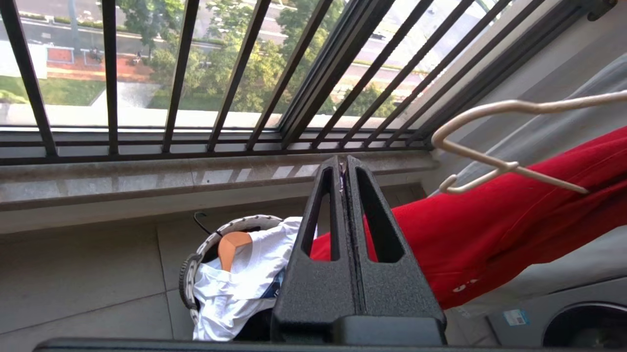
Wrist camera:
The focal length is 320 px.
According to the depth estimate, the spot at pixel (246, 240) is 717 millimetres from the camera.
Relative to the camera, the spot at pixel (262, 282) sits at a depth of 671 millimetres.
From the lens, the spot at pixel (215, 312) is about 623 millimetres away.
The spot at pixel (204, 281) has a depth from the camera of 671 millimetres.
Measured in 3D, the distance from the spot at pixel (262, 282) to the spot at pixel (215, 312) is 108 millimetres.
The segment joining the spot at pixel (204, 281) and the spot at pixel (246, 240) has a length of 121 millimetres.
